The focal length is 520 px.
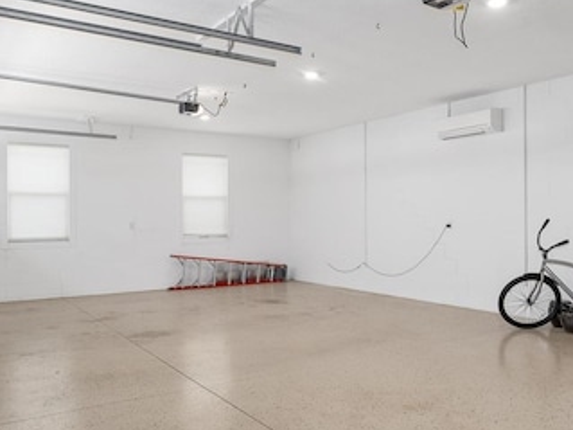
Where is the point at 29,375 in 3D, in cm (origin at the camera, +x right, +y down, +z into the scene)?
(-195, 122, 398)

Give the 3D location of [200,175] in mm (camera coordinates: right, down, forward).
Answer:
(-1551, -704, 9447)

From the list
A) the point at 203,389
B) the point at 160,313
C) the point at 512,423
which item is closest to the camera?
the point at 512,423

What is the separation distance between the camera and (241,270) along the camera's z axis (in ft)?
31.4

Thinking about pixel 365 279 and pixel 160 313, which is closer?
pixel 160 313

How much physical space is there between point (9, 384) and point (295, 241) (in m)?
6.80

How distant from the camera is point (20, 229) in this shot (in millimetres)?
7818

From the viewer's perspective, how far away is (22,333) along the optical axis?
215 inches

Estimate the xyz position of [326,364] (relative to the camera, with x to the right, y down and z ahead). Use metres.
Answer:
(0.32, 1.21, 4.23)

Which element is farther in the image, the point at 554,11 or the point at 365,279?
the point at 365,279

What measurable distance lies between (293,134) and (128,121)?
296cm

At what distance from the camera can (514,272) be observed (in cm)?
621

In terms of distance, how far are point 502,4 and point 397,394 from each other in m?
2.85

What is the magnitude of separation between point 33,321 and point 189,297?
2.33 metres

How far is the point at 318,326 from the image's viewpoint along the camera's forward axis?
5.76 m

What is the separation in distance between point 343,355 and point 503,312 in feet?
7.44

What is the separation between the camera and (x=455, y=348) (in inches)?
186

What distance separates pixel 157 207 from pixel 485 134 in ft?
17.4

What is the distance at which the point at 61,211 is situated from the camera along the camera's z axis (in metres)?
8.15

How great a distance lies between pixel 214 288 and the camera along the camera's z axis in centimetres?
892

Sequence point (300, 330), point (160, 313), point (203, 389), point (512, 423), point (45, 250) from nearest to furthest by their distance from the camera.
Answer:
1. point (512, 423)
2. point (203, 389)
3. point (300, 330)
4. point (160, 313)
5. point (45, 250)

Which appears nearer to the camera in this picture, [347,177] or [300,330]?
[300,330]

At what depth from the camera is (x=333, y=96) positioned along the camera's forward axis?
6.63 metres
